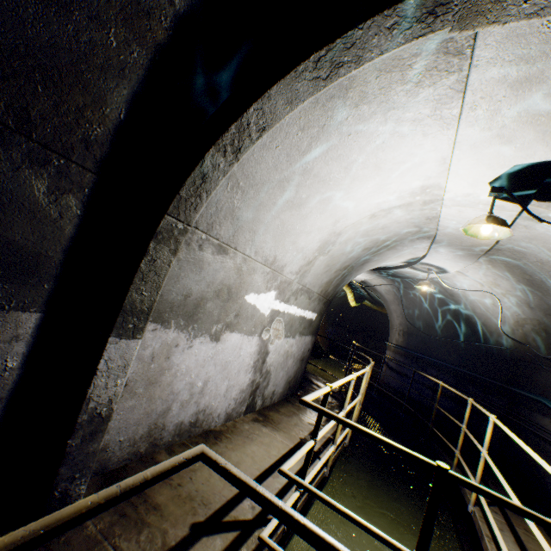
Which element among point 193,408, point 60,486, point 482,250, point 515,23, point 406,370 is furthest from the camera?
point 406,370

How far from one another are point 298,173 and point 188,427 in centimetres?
309

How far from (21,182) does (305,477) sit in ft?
9.93

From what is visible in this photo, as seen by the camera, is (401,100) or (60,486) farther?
(401,100)

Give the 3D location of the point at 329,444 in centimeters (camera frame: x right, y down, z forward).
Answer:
(83, 261, 425)

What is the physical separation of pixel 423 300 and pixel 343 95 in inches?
330

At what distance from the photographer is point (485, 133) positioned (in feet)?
7.71

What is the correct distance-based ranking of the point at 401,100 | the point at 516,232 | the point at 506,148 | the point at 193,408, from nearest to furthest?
the point at 401,100
the point at 506,148
the point at 193,408
the point at 516,232

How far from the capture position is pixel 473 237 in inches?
125

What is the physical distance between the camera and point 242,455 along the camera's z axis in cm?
326

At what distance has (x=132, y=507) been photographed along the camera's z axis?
212 cm

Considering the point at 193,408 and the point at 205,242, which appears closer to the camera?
the point at 205,242

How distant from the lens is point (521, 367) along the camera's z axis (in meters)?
5.90

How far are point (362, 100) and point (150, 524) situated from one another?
3.65 m

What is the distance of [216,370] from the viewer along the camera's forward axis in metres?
3.40

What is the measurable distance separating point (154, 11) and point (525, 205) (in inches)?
162

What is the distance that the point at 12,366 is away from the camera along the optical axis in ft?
5.35

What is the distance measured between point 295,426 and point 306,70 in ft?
15.4

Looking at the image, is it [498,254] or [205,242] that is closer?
[205,242]

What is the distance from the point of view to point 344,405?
3.65 metres

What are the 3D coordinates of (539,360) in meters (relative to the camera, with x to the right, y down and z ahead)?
(5.16, 1.66, 5.39)

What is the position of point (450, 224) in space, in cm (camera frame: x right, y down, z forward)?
(264, -77, 414)

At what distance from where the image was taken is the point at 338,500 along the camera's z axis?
181 inches
